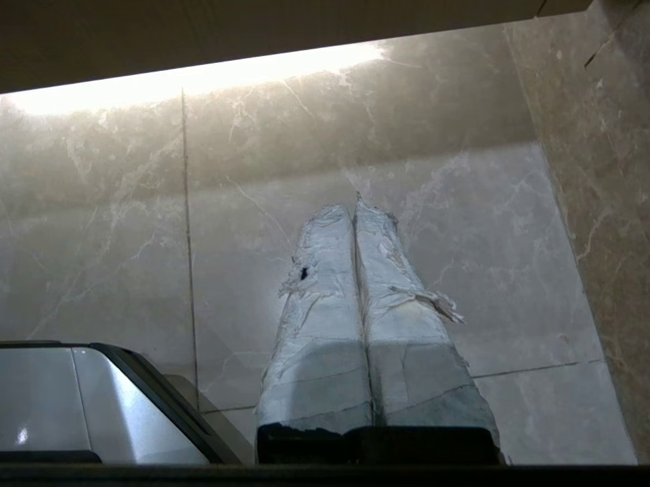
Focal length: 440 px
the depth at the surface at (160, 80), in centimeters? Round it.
76 centimeters

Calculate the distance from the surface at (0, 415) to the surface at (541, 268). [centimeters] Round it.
68 centimeters

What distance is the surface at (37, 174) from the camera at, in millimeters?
715 millimeters

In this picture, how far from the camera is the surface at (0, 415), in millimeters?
381 millimeters

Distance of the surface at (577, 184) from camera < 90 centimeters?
yes

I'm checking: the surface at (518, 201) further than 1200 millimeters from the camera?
no

